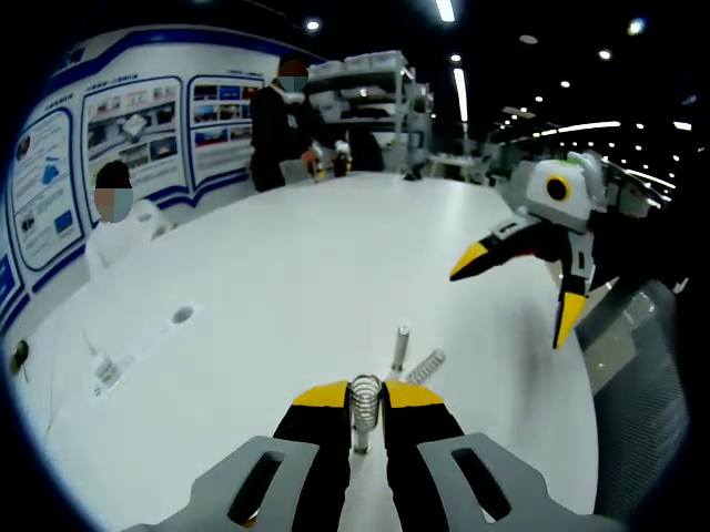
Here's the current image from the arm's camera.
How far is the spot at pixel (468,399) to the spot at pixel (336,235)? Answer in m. Roughly 0.452 m.
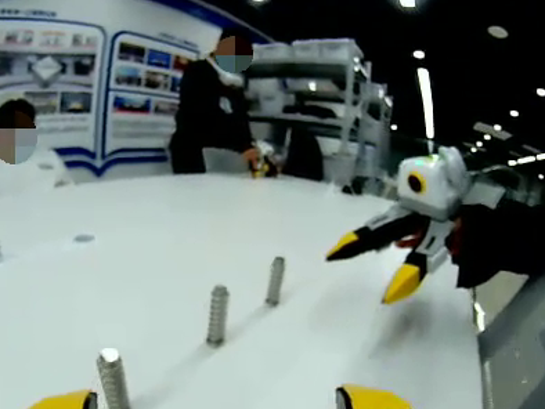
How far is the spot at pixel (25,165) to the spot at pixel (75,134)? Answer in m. Roughly 1.012 m.
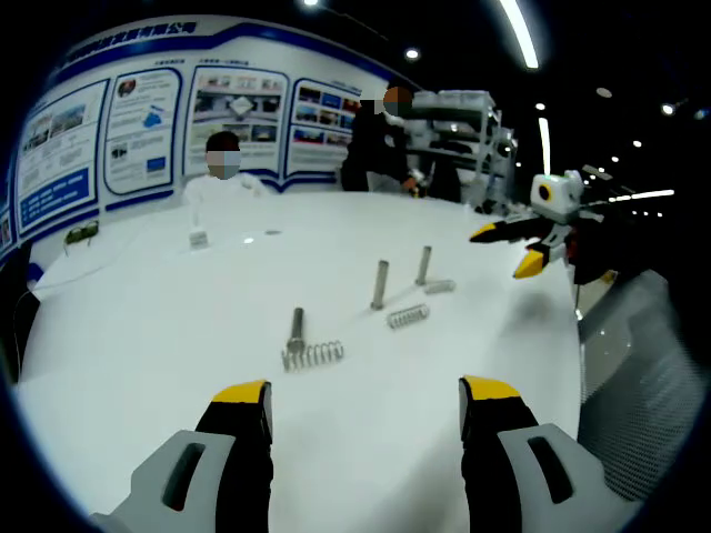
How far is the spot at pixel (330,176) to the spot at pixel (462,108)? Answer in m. Roughly 1.673 m.
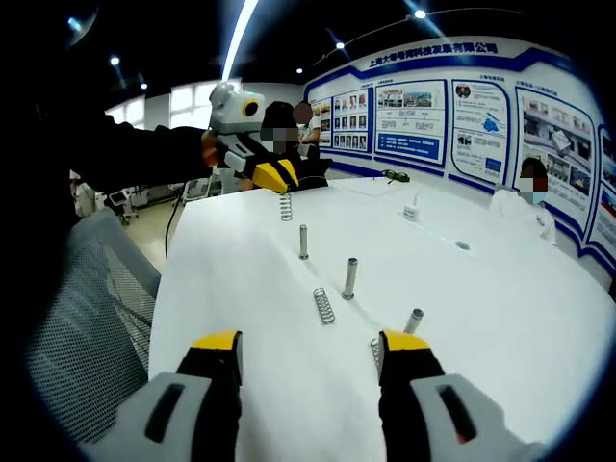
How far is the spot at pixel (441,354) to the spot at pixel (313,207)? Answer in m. Roughly 0.488 m.
